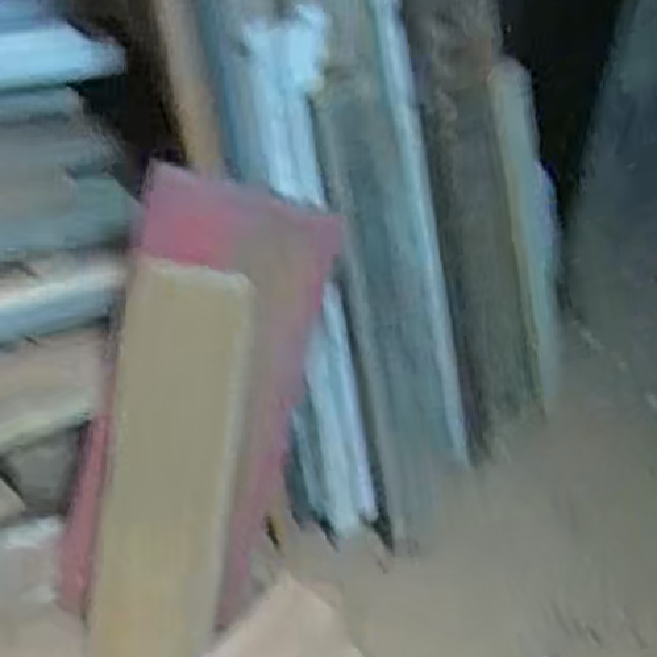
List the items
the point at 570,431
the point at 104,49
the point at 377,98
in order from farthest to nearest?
the point at 570,431 → the point at 104,49 → the point at 377,98

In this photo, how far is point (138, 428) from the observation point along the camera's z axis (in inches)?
65.58

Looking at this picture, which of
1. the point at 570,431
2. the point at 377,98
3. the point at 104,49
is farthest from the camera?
the point at 570,431

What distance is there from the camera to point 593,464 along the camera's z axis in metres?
1.85

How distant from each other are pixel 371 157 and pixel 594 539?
2.623ft

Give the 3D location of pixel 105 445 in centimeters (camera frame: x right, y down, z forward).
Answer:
(-36.9, 19.4, 166.4)

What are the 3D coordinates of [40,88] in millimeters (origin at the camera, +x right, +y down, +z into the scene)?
(-493, -410, 1694)

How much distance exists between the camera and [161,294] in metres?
1.61

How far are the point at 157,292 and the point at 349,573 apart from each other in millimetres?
593

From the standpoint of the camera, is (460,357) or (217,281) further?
(460,357)

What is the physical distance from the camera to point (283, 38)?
4.651ft

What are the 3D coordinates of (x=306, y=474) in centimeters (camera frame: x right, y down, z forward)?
(-3.9, 24.9, 172.5)

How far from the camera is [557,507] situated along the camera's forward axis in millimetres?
1815

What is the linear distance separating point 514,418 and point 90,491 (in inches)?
29.94

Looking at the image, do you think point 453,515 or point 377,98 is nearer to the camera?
point 377,98

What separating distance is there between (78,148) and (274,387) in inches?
22.03

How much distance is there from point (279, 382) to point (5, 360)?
0.44 m

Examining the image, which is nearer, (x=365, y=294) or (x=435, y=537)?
(x=365, y=294)

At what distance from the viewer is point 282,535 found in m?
1.75

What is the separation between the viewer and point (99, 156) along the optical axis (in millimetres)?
1793

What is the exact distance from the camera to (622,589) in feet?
5.87

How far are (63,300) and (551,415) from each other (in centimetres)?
89.6

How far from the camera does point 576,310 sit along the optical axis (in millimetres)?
1901
